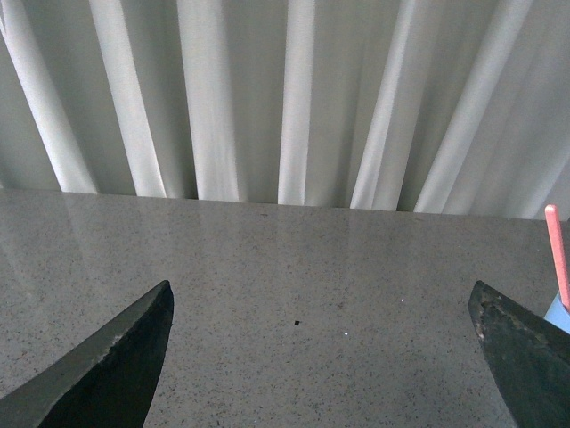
In this wrist-cam shot, is the blue cup at (557,316) right of the fingers?
a) Yes b) No
Answer: a) Yes
How far above or below the gripper's pointing line does the blue cup at (557,316) sit in the in-hand camera?
a) 16 centimeters down b) 16 centimeters up
Answer: a) 16 centimeters down
how far is the blue cup at (557,316) in front of gripper along the direction its pointing
a) 4 centimeters b) 8 centimeters c) 15 centimeters d) 31 centimeters
Answer: c) 15 centimeters
